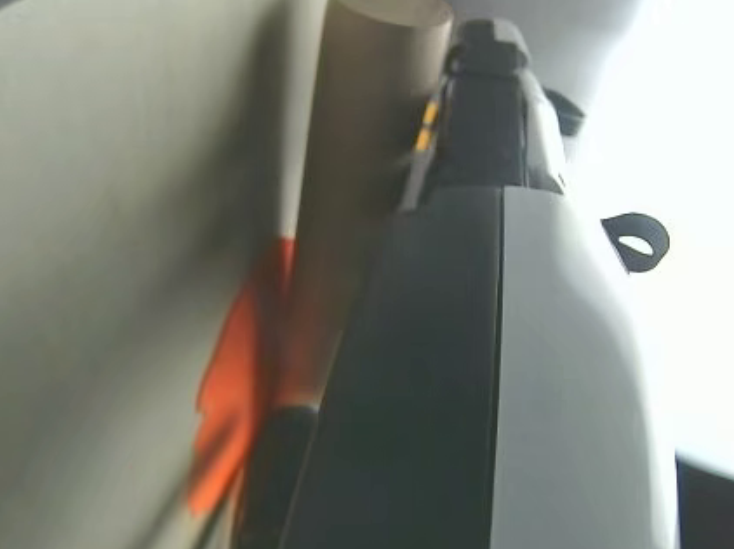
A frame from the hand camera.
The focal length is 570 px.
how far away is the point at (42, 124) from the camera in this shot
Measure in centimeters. The camera is separated from the point at (42, 124) by 6.7 cm.
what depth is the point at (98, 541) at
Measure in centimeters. The distance from the camera to the point at (98, 541) is 12.0 cm.
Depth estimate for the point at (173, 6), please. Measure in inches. The point at (173, 6) appears at a camera distance of 3.2 in.
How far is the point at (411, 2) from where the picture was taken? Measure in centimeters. In this image, the depth of the point at (411, 2) is roughly 10.8 cm.
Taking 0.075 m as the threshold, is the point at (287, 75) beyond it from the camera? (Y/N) Y.
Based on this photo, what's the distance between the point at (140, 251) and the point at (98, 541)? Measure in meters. Measured point to point, the point at (140, 251) and the point at (98, 541) are 0.065 m apart.
